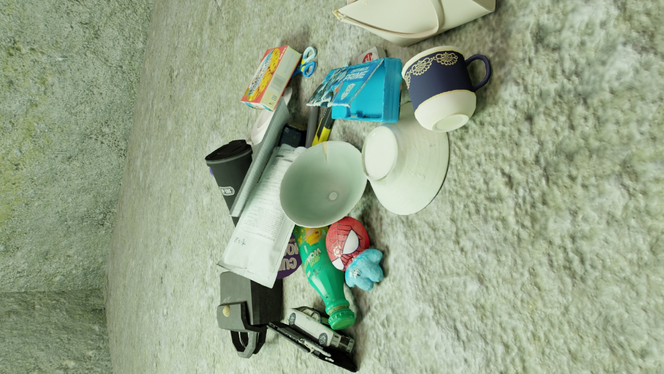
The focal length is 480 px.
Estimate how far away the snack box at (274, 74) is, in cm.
108.0
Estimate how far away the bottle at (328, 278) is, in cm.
85.3
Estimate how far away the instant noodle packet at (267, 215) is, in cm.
91.8
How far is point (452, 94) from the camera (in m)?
0.59
